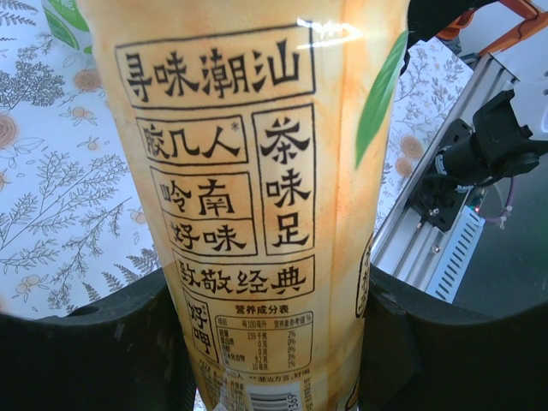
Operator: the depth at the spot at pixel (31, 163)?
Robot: 32.4 centimetres.
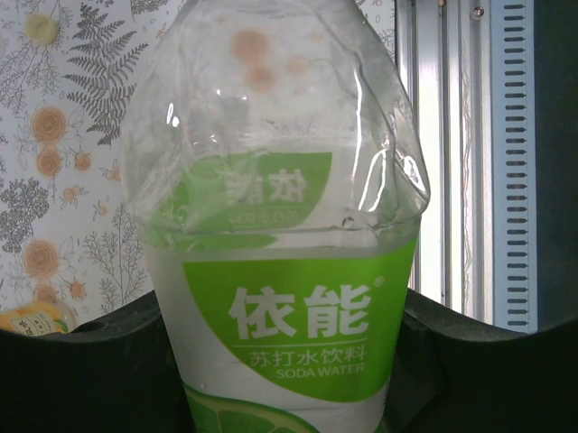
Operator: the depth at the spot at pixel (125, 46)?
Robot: 37.8 centimetres.
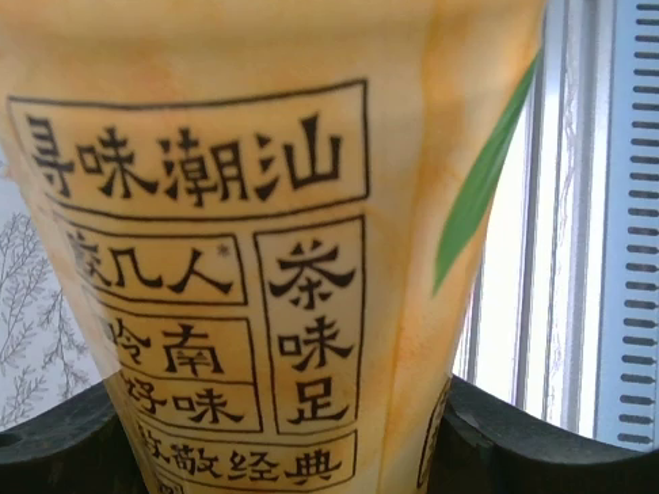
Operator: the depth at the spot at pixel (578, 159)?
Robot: 34.3 centimetres.
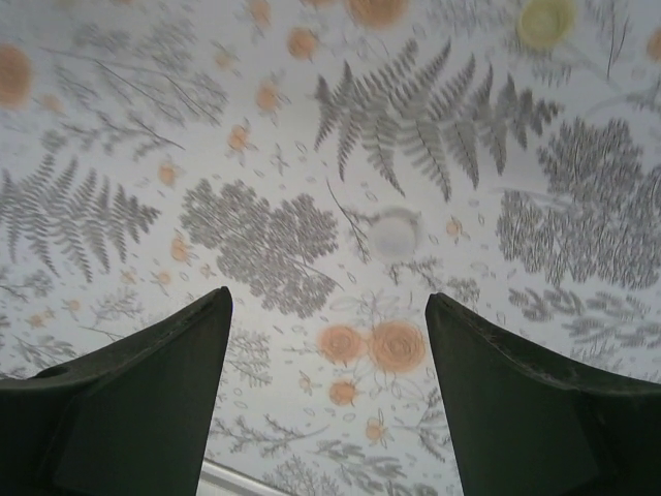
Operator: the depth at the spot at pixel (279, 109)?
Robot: 28.3 centimetres.
